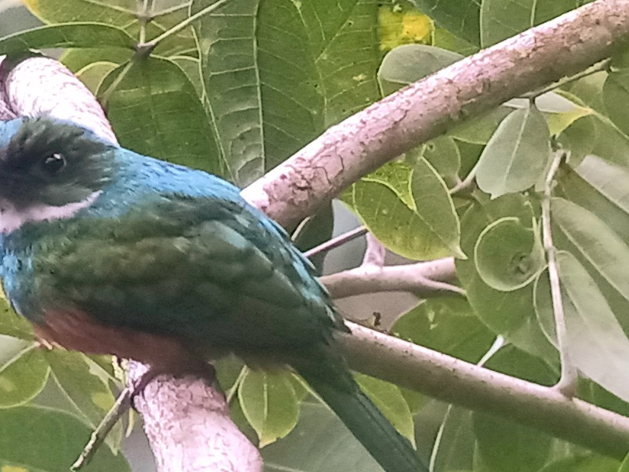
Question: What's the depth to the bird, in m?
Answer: The bird sits about 0.471 m away.

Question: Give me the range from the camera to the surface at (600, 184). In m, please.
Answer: The camera is 0.507 m from the surface at (600, 184).

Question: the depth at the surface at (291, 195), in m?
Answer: Somewhere near 0.467 m.

